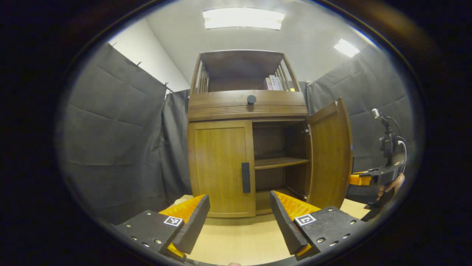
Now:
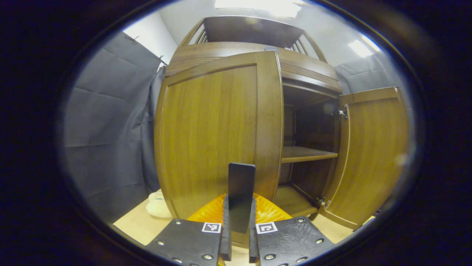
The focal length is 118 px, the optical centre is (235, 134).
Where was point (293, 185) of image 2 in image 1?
[286, 187]
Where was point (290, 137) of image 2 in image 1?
[281, 151]
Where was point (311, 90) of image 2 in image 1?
[282, 120]
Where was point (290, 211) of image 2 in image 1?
hidden
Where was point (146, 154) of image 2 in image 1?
[165, 172]
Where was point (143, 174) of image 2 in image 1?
[162, 189]
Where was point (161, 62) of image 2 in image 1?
[167, 89]
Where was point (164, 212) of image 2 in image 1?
hidden
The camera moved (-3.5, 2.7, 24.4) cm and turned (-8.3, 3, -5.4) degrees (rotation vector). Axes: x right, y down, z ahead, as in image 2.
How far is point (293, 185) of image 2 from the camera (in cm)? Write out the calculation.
Match in image 1: (286, 187)
Lens distortion: too large to triangulate
Depth by eye ≈ 60.5 cm
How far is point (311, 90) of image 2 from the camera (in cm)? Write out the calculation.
Match in image 1: (282, 120)
Lens distortion: too large to triangulate
Depth by eye ≈ 31.0 cm
